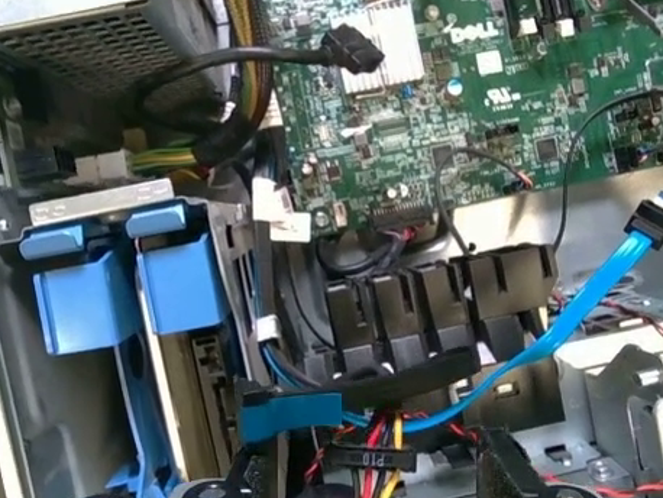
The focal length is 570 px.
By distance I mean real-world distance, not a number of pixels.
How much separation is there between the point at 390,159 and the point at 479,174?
0.168 feet

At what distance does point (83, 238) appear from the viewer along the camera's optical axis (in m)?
0.176

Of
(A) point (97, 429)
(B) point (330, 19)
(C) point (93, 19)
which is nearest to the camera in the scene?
(C) point (93, 19)

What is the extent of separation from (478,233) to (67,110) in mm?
227

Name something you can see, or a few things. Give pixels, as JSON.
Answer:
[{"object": "blue data cable", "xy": [562, 319]}]

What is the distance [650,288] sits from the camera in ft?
0.923

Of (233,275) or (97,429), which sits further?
(97,429)

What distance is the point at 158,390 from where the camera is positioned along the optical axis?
187 mm

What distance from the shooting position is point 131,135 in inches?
11.82

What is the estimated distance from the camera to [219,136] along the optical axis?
0.241 metres

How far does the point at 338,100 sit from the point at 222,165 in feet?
0.256

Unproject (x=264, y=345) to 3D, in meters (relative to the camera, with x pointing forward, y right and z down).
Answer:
(0.234, -0.027, 0.039)

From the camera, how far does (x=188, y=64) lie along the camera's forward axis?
0.721ft

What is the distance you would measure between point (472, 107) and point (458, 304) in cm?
12.6

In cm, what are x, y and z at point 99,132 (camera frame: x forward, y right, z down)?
(25.0, -10.4, -5.2)

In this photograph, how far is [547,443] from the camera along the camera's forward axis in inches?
9.65

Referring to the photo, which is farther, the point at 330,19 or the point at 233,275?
the point at 330,19

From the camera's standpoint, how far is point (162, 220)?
0.170 meters
